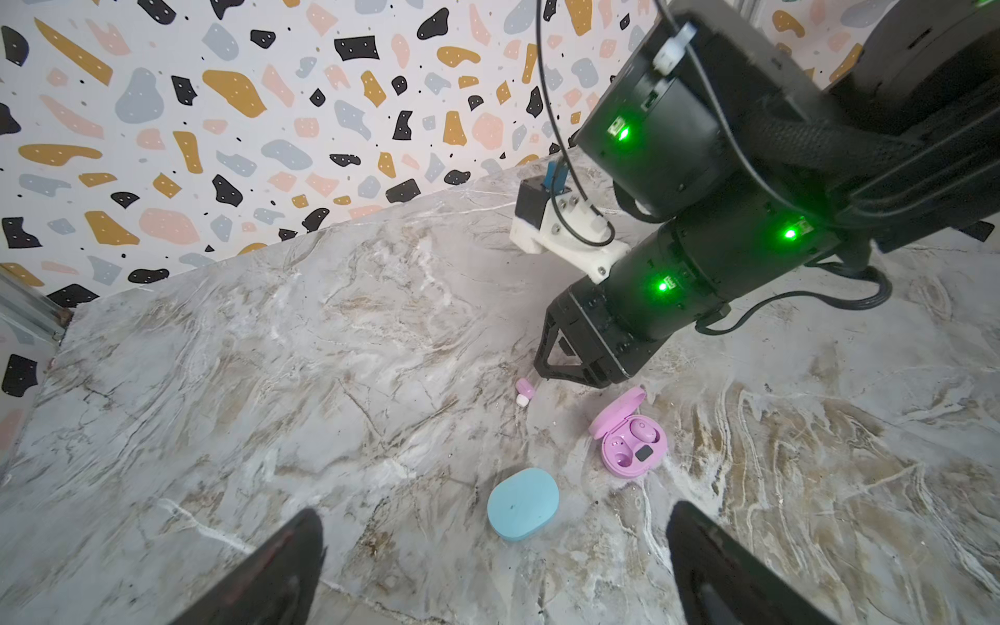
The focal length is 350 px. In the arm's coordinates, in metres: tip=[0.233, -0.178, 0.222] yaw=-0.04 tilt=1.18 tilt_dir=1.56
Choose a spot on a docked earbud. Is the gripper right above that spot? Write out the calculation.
Docked earbud: at (644, 431)
Spot straight below the gripper: (509, 608)
Error right in the image ≈ 0.122 m
Error up in the image ≈ 0.111 m
Image right, in the arm's axes = (cos(yaw), sin(yaw)) = (cos(-0.04), sin(-0.04)) = (0.999, -0.040)
Image up, in the arm's axes = (-sin(yaw), cos(yaw)) = (0.040, 0.999)
Move = error right × image right + error up × image up = 0.122 × (0.999, -0.040) + 0.111 × (0.040, 0.999) = (0.126, 0.106) m
New position = tip + move = (0.233, -0.178) + (0.126, 0.106) = (0.359, -0.072) m
Length of the move = √(0.126² + 0.106²) = 0.165 m
Lined up (within 0.02 m)? 0.165 ≥ 0.02, so no
